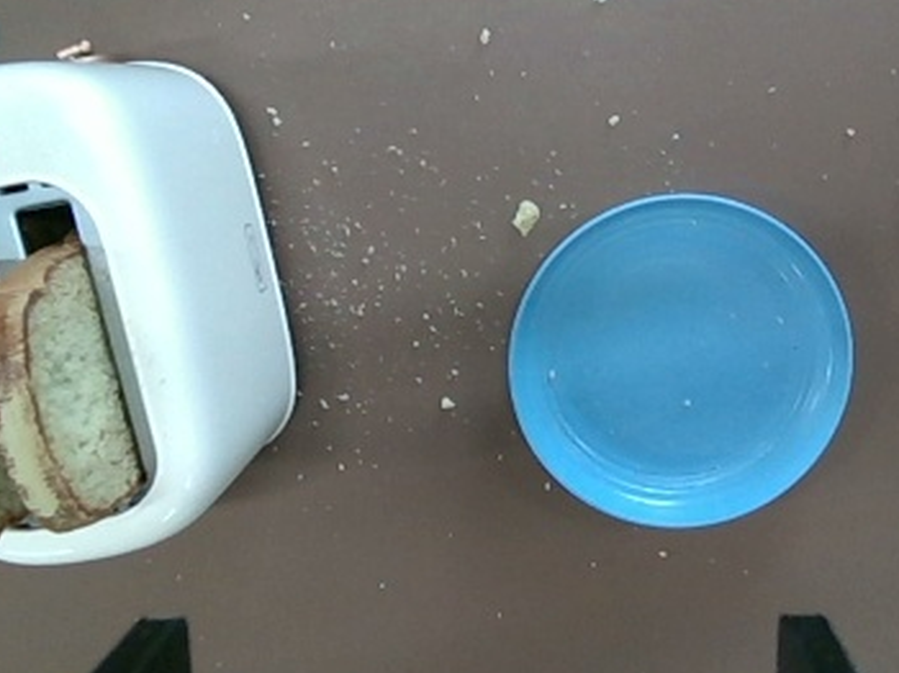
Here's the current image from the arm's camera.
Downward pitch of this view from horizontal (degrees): 75
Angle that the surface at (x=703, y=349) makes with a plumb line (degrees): 89
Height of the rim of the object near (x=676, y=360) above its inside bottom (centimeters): 1.7
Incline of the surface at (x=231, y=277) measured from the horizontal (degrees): 90
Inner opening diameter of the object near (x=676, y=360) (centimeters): 18.6
